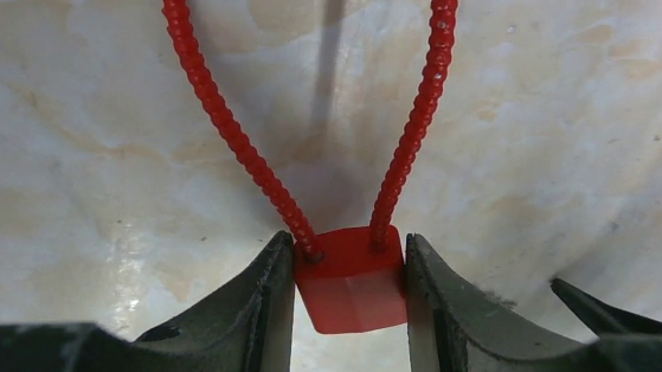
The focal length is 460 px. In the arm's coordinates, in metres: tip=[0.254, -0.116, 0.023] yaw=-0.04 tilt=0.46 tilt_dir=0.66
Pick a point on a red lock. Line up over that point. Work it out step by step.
Red lock: at (353, 289)
Going straight down, the gripper lands at: (353, 246)
Error right in the picture ≈ -0.007 m
Error up in the picture ≈ 0.001 m
Picture right, in the arm's axes = (cos(yaw), sin(yaw)) = (cos(-0.04), sin(-0.04)) = (0.999, -0.040)
Picture up, in the arm's axes = (-sin(yaw), cos(yaw)) = (0.040, 0.999)
Move = error right * picture right + error up * picture up = -0.007 * (0.999, -0.040) + 0.001 * (0.040, 0.999) = (-0.007, 0.001) m
Goal = tip + move = (0.254, -0.116) + (-0.007, 0.001) = (0.247, -0.115) m
Distance to move = sqrt((-0.007)^2 + 0.001^2) = 0.007 m
Already lined up (within 0.02 m)? 0.007 < 0.02, so yes
